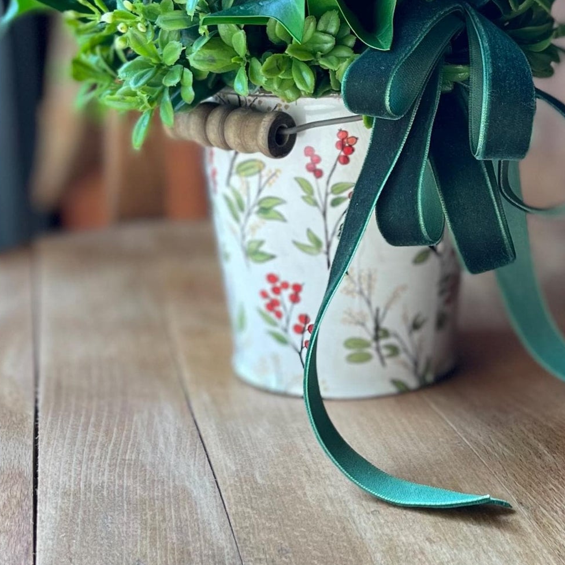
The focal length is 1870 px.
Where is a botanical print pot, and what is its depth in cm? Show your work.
Position in the image: (298, 262)
Edge pixels: (254, 100), (396, 390)
Size in the image = √((396 - 254)² + (390 - 100)²) = 323 px
Real size ≈ 12.9 cm
Distance from the camera = focal length × real size / size in the image = 1870 × 12.9 / 323 = 74.7 cm
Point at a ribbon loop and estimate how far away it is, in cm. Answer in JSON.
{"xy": [464, 162], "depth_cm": 69.4}
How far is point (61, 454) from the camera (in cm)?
69.9
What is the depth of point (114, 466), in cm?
68.8
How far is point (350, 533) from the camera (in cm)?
64.3
